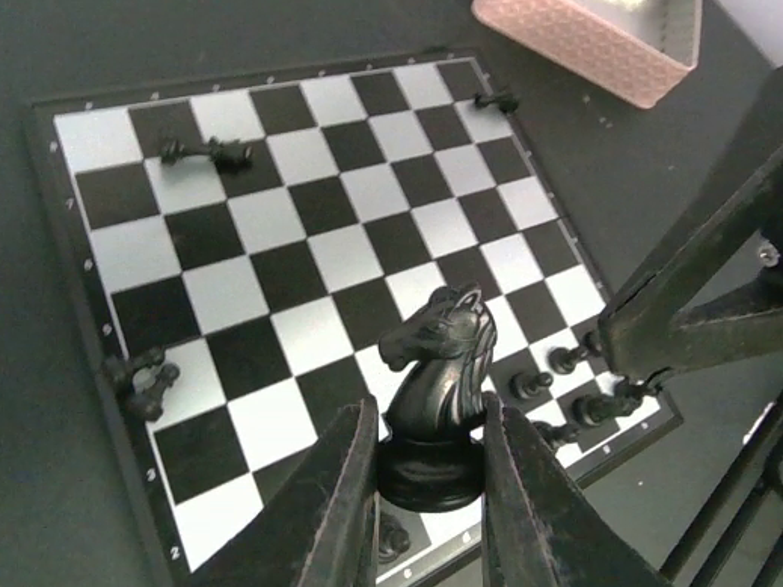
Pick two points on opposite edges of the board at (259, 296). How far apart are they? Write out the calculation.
Physical size ≈ 27.2 cm
Edge pixels: (85, 350), (559, 203)
Size in pixels = √((559 - 85)² + (350 - 203)²) = 496 px
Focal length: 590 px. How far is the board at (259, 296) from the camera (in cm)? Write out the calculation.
Depth = focal length · physical size / size in pixels = 590 · 27.2 / 496 = 32.4 cm
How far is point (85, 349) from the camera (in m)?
0.261
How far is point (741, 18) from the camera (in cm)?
63.5
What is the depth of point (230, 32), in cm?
36.0
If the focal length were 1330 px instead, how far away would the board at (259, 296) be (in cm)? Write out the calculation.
Depth = focal length · physical size / size in pixels = 1330 · 27.2 / 496 = 72.9 cm
